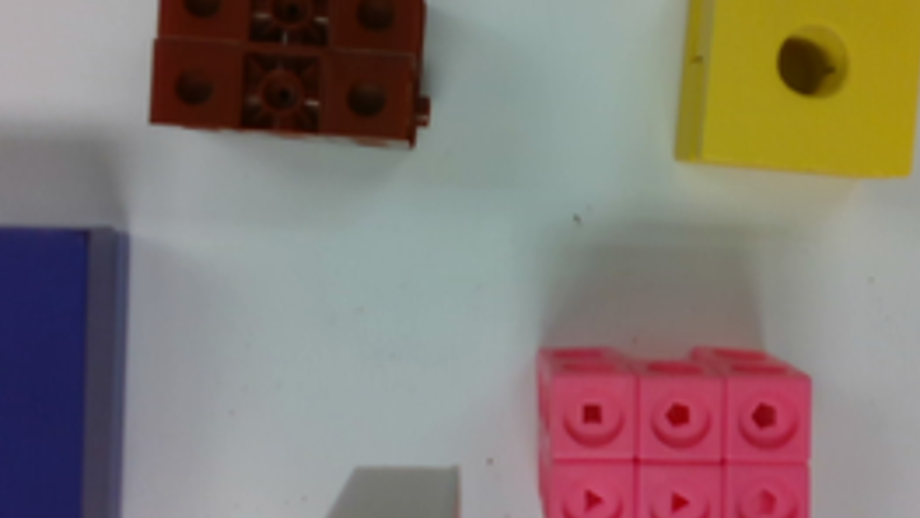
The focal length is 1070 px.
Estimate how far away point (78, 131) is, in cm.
27.3
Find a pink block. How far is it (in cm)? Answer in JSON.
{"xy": [764, 495], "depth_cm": 24.8}
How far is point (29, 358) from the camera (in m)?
0.246
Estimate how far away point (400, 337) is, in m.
0.278
